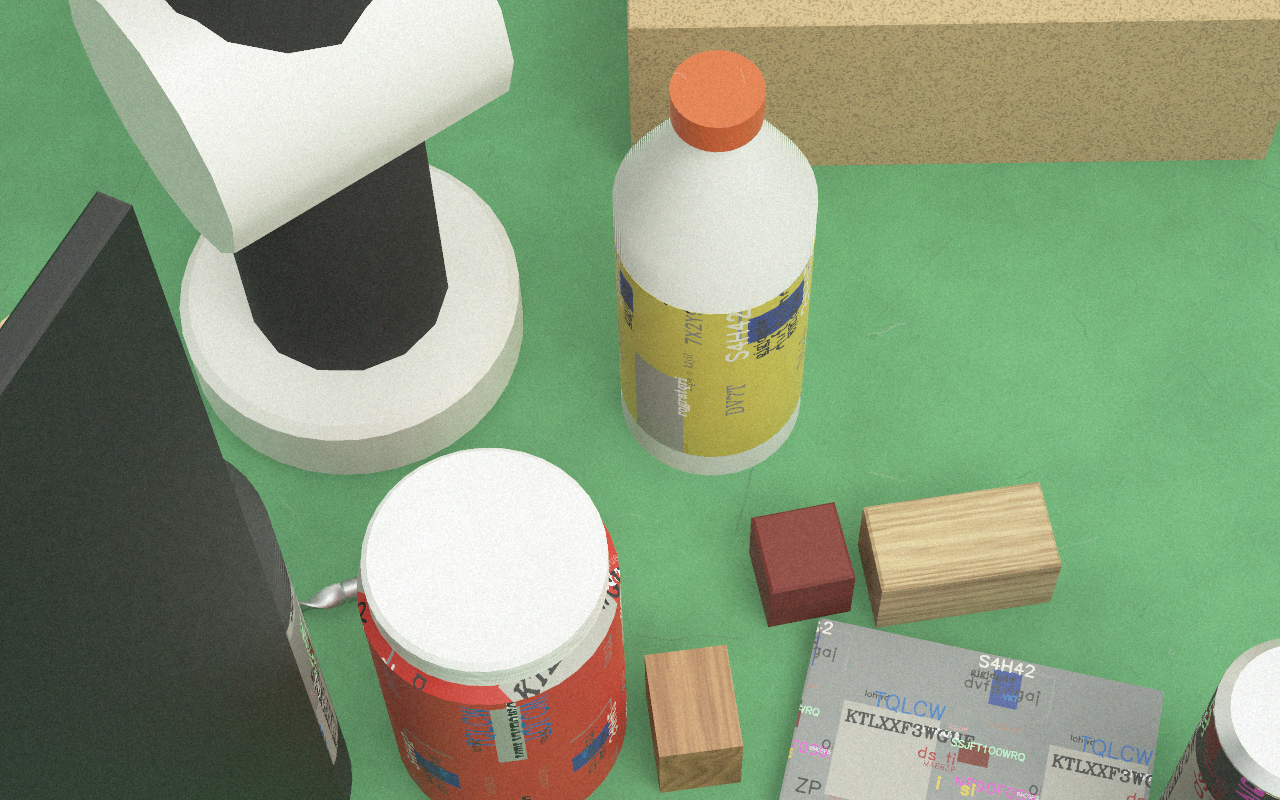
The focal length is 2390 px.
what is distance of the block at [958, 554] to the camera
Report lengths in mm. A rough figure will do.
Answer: ~843 millimeters
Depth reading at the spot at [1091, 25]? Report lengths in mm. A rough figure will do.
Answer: ~887 millimeters
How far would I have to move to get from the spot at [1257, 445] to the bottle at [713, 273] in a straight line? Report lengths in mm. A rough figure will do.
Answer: ~250 millimeters
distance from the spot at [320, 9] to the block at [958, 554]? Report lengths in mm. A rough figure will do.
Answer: ~300 millimeters
